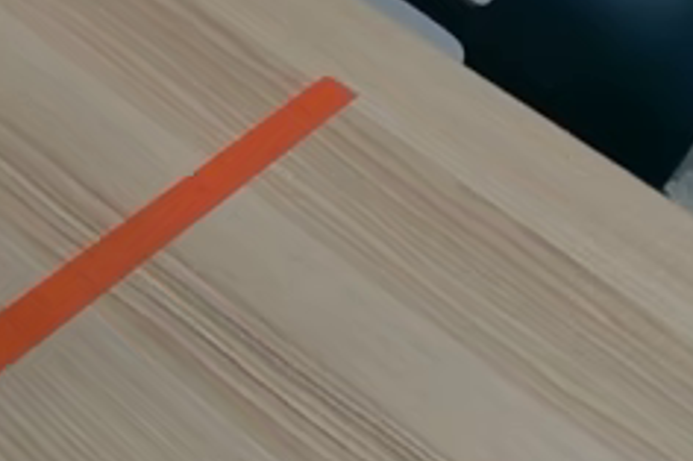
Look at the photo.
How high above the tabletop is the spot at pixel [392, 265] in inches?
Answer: ~0.0 inches
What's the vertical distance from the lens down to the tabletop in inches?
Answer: ~14.8 inches
